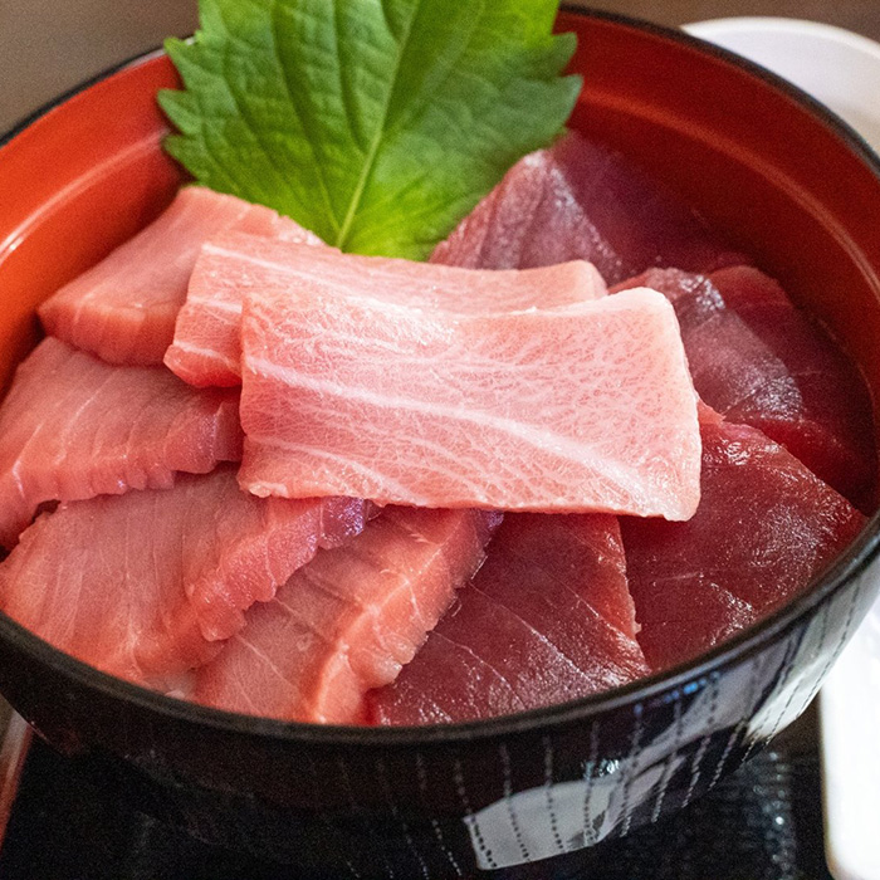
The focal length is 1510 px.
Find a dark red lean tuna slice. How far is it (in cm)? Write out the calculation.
Pixel: (582, 218)
Endpoints: (469, 215), (746, 260)
Span in the image = √((746 − 469)² + (260 − 215)²) = 281 px
Physical span ≈ 5.4 cm
Depth = focal length × physical span ÷ span in the image = 1510 × 5.4 ÷ 281 = 29.0 cm
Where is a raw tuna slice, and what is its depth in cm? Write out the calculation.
Pixel: (470, 404)
Endpoints: (244, 392), (697, 423)
Span in the image = √((697 − 244)² + (423 − 392)²) = 454 px
Physical span ≈ 6.9 cm
Depth = focal length × physical span ÷ span in the image = 1510 × 6.9 ÷ 454 = 22.9 cm
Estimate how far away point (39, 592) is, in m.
0.233
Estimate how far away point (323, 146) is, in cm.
29.9
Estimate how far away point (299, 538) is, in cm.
22.2
